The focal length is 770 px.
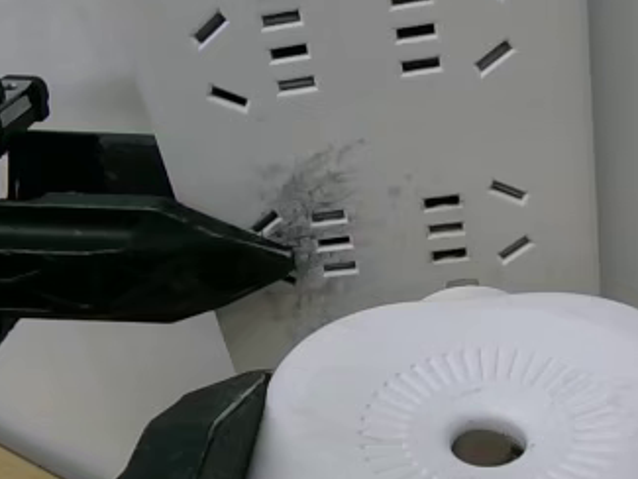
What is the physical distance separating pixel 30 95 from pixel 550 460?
17.6 centimetres

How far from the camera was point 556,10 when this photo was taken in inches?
5.86

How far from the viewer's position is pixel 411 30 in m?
0.16

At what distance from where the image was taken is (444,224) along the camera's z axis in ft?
0.58

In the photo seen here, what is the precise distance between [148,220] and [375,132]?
0.168ft

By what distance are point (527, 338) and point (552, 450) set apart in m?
0.02

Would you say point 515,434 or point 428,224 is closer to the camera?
point 515,434

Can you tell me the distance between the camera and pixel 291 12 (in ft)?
0.52

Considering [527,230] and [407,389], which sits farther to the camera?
[527,230]

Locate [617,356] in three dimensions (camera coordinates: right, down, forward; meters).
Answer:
(0.037, 0.014, 0.090)

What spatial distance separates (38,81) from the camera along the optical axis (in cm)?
21.7

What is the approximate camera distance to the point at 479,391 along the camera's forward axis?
0.299 feet

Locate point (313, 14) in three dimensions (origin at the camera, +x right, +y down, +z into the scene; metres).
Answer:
(-0.001, -0.044, 0.158)

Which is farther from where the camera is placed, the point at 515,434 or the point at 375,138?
the point at 375,138

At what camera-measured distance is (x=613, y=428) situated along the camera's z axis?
0.258 ft

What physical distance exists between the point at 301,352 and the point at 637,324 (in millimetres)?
45

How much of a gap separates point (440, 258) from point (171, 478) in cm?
11.7

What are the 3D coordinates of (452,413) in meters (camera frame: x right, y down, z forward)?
(0.016, 0.021, 0.088)

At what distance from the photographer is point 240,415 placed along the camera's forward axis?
8.9cm

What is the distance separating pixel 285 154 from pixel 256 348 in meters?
0.05

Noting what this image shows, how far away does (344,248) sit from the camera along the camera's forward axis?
0.18m
